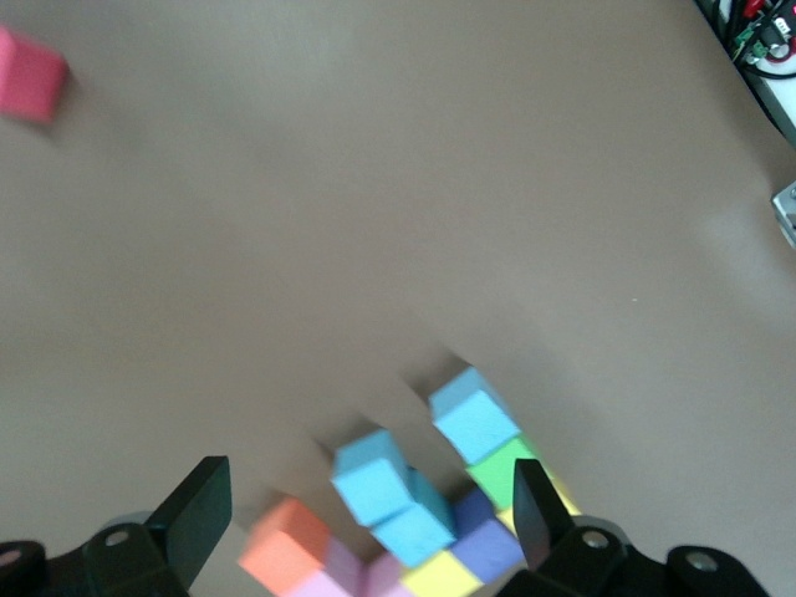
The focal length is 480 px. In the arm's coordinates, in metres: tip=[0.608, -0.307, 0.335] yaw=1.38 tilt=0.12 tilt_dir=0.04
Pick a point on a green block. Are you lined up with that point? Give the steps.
Green block: pixel (493, 473)
Spot straight below the gripper: (382, 296)
Gap right in the image: about 0.105 m
Gap up in the image: about -0.170 m
Image right, in the arm's axes = (cos(yaw), sin(yaw)) = (cos(1.38), sin(1.38)) = (0.190, 0.982)
Image up, in the arm's axes = (-sin(yaw), cos(yaw)) = (-0.982, 0.190)
Move = gap right * image right + gap up * image up = 0.105 * (0.190, 0.982) + (-0.170) * (-0.982, 0.190) = (0.187, 0.071) m
Goal = tip + move = (0.608, -0.307) + (0.187, 0.071) = (0.795, -0.236) m
Length of the move = sqrt(0.187^2 + 0.071^2) = 0.200 m
Lined up (within 0.02 m)? 0.200 >= 0.02, so no
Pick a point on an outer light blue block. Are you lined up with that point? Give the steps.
Outer light blue block: pixel (421, 531)
Spot straight below the gripper: (382, 296)
Gap right in the image: about 0.033 m
Gap up in the image: about -0.240 m
Image right, in the arm's axes = (cos(yaw), sin(yaw)) = (cos(1.38), sin(1.38)) = (0.190, 0.982)
Image up, in the arm's axes = (-sin(yaw), cos(yaw)) = (-0.982, 0.190)
Move = gap right * image right + gap up * image up = 0.033 * (0.190, 0.982) + (-0.240) * (-0.982, 0.190) = (0.242, -0.013) m
Goal = tip + move = (0.608, -0.307) + (0.242, -0.013) = (0.850, -0.320) m
Length of the move = sqrt(0.242^2 + (-0.013)^2) = 0.242 m
Lined up (within 0.02 m)? 0.242 >= 0.02, so no
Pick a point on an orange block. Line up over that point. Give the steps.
Orange block: pixel (289, 544)
Spot straight below the gripper: (382, 296)
Gap right in the image: about -0.103 m
Gap up in the image: about -0.250 m
Image right, in the arm's axes = (cos(yaw), sin(yaw)) = (cos(1.38), sin(1.38)) = (0.190, 0.982)
Image up, in the arm's axes = (-sin(yaw), cos(yaw)) = (-0.982, 0.190)
Move = gap right * image right + gap up * image up = -0.103 * (0.190, 0.982) + (-0.250) * (-0.982, 0.190) = (0.226, -0.149) m
Goal = tip + move = (0.608, -0.307) + (0.226, -0.149) = (0.834, -0.456) m
Length of the move = sqrt(0.226^2 + (-0.149)^2) = 0.271 m
Already lined up (within 0.02 m)? 0.271 >= 0.02, so no
